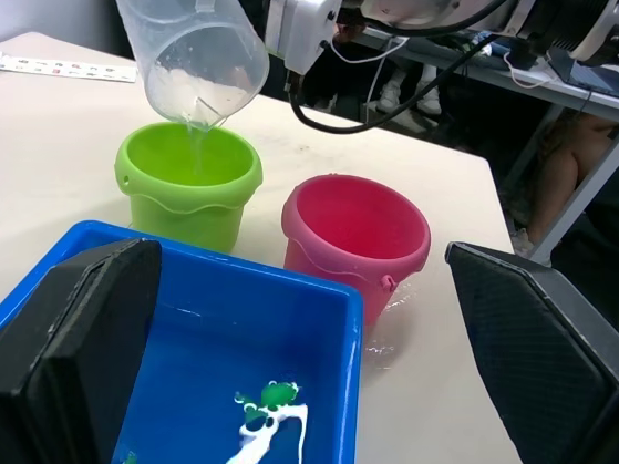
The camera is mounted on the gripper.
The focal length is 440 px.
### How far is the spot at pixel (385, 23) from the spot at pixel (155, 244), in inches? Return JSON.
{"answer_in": 11.1}

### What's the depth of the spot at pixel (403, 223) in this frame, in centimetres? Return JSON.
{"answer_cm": 35.9}

